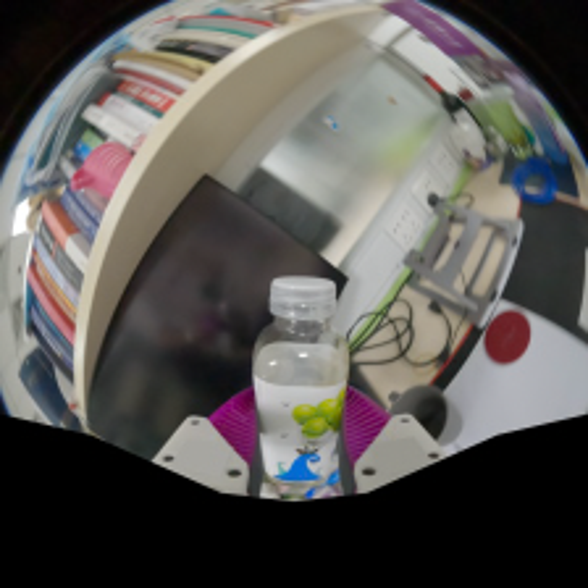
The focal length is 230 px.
Query: How much larger is the depth of point <376, 353> than that of point <258, 321>? Roughly is fine.
Result: 95 mm
Query: How much larger is the depth of point <358, 137> than that of point <458, 392>? Roughly is fine.
Result: 155 mm
Query: How much larger is the depth of point <284, 137> than that of point <190, 342>? Roughly is fine.
Result: 57 mm
Query: How far does point <313, 132> lie from the point of view of this shot? Roughly is fine.
Result: 384 mm
